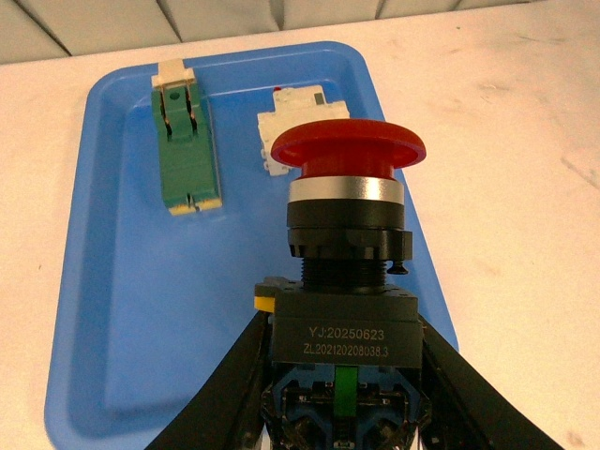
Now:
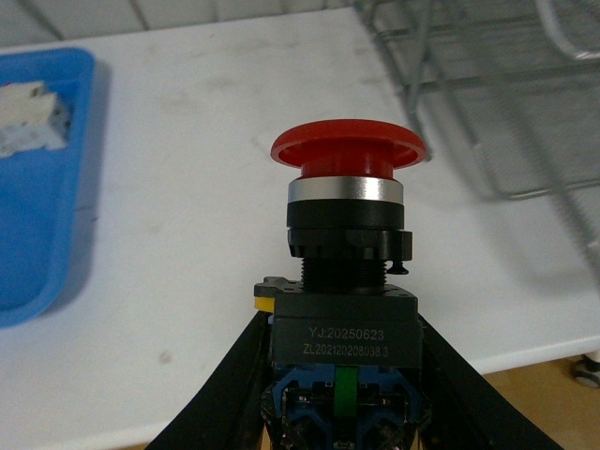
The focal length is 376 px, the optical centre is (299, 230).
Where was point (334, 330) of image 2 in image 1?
moved
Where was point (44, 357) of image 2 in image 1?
out of view
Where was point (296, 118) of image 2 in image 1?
hidden
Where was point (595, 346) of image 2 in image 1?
out of view
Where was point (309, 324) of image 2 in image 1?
moved
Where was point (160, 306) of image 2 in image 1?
hidden
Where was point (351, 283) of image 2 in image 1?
moved
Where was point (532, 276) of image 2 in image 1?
out of view
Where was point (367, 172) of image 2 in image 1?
moved
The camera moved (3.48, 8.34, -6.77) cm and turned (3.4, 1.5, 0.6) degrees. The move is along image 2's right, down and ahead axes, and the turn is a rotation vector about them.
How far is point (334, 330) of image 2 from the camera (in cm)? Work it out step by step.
In image 1: it moved, so can't triangulate
Depth ~ 7.4 cm
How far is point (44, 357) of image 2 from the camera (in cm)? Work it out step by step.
In image 1: out of view, so can't triangulate
Depth ~ 28.8 cm
